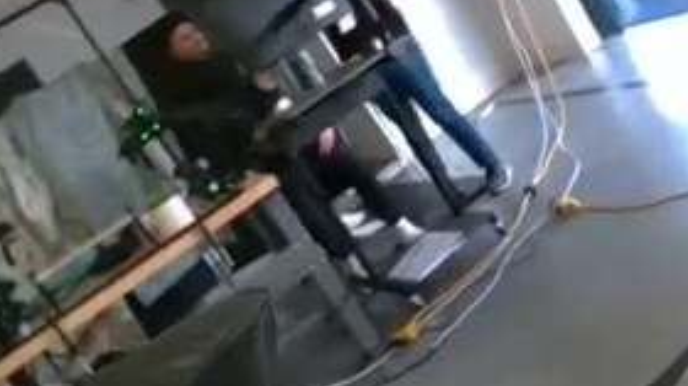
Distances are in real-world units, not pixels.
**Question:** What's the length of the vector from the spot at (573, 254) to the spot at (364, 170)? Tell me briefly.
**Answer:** Around 3.5 ft.

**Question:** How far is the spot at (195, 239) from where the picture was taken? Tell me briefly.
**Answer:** 9.1 ft.

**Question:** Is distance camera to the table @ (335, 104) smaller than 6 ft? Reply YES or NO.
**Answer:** NO

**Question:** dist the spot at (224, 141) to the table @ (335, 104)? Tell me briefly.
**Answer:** roughly 1.6 ft

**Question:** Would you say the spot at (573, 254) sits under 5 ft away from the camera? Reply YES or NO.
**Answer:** NO

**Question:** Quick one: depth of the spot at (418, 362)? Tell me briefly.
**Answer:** Approximately 9.6 ft.

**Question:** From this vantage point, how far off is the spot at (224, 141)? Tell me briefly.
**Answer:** Depth: 11.1 ft.

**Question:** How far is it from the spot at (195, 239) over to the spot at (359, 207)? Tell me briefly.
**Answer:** approx 3.5 ft

